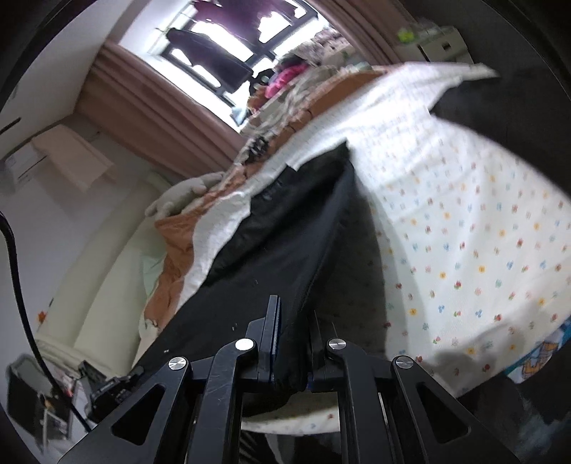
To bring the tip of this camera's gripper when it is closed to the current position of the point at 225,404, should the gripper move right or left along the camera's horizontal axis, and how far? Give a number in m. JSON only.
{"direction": "left", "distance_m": 0.019}

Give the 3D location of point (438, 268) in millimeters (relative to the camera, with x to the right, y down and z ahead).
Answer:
(154, 24, 189)

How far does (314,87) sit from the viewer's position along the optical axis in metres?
0.923

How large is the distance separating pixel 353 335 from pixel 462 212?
0.611 feet

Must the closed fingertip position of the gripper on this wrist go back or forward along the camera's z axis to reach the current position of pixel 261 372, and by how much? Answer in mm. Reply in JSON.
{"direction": "back", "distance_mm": 61}

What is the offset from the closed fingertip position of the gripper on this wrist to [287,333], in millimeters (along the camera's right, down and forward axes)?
(-2, 2, -41)

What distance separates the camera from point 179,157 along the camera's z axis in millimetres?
1652

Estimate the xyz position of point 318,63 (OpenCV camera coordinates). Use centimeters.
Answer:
(21.7, -136.0, 121.9)

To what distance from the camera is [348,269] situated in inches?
11.25

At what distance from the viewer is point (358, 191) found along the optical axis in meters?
0.367

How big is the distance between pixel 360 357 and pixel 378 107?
656mm

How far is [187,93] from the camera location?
1316mm

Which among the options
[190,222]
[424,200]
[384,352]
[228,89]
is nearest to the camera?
[384,352]

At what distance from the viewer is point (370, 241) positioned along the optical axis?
0.932 feet

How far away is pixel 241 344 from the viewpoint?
0.253ft

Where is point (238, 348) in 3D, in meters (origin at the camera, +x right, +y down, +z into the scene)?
(-0.019, 0.039, 0.075)

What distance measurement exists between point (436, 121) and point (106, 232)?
1866mm

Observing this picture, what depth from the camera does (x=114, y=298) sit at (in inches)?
39.55

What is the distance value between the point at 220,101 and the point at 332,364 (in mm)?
2777

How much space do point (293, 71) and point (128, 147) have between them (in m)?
1.631

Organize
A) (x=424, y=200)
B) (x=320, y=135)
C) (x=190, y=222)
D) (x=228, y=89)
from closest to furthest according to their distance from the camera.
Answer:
(x=424, y=200) → (x=320, y=135) → (x=190, y=222) → (x=228, y=89)

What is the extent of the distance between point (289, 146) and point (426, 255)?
735mm

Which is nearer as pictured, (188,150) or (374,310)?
(374,310)

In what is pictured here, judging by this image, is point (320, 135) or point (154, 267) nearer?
point (320, 135)

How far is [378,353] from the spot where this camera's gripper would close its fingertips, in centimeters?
13.1

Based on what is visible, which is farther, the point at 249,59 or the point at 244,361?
the point at 249,59

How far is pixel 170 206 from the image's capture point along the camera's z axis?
1229 mm
